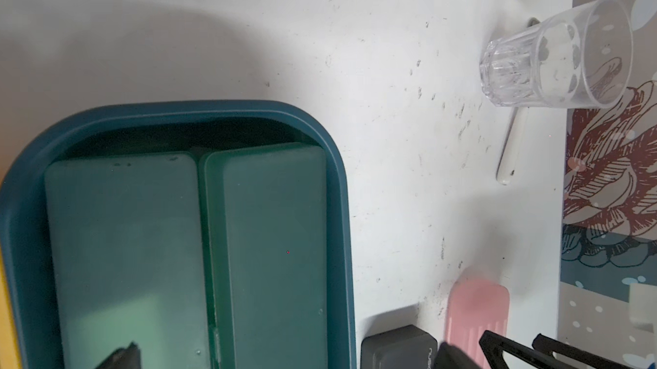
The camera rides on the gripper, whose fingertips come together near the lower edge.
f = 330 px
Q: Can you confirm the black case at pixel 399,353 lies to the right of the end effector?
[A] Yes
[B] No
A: A
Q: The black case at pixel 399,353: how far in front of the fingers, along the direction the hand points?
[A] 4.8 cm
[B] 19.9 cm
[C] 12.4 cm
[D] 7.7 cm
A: C
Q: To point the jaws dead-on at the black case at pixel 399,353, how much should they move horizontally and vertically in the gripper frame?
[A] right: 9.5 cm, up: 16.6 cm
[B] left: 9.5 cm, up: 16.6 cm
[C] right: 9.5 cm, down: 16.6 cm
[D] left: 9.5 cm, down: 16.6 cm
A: C
